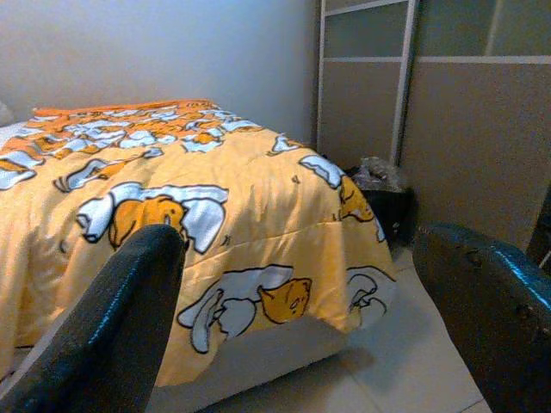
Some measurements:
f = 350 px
depth diff point [358, 262] - point [166, 244]: 31 in
spatial distance point [27, 283] to point [241, 313]: 16 in
point [297, 176] z-depth: 31 in
spatial distance point [166, 244] to point [516, 384]: 3 in
